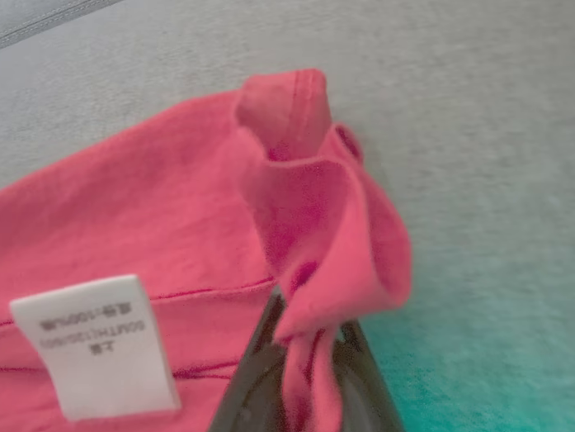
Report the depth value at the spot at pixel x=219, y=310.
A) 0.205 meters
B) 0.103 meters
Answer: B
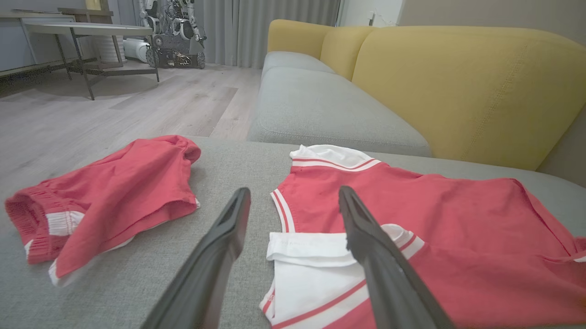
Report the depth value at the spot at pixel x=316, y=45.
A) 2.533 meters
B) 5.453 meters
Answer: A
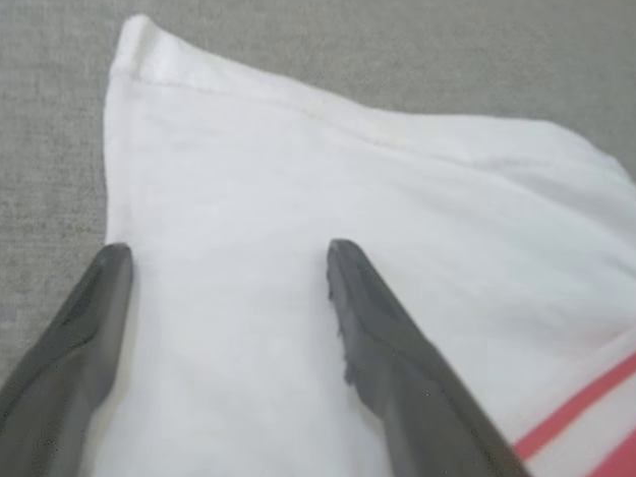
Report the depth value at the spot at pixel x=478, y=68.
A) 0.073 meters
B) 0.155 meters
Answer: B
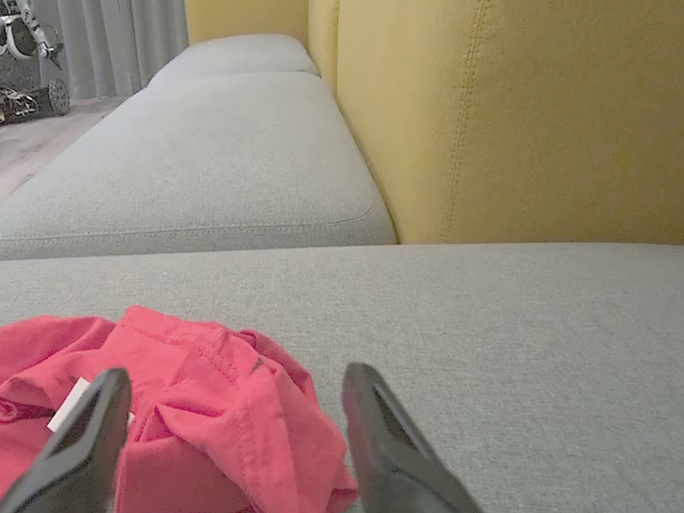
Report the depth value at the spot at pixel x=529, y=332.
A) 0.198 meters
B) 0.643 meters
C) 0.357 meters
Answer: C
